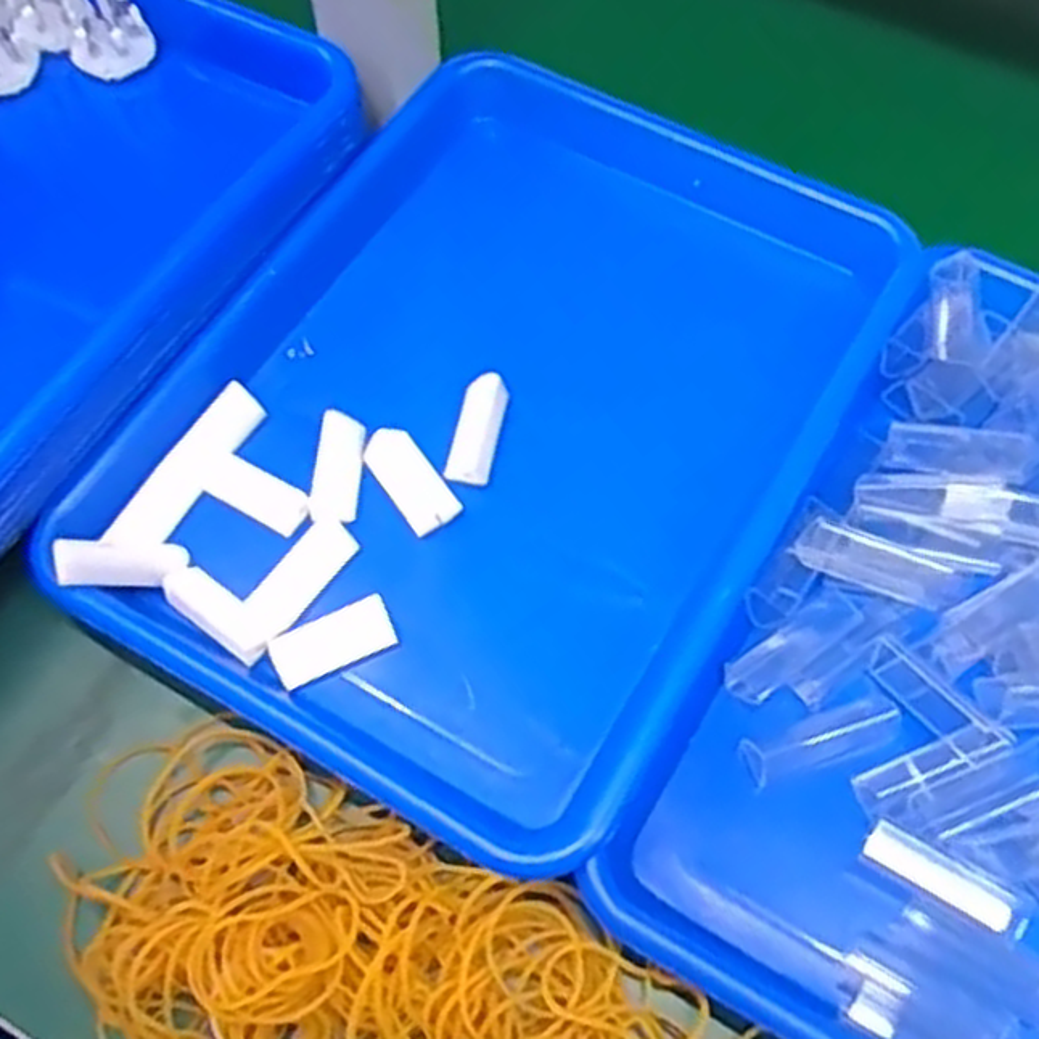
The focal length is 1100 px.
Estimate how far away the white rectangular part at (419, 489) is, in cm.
44.8
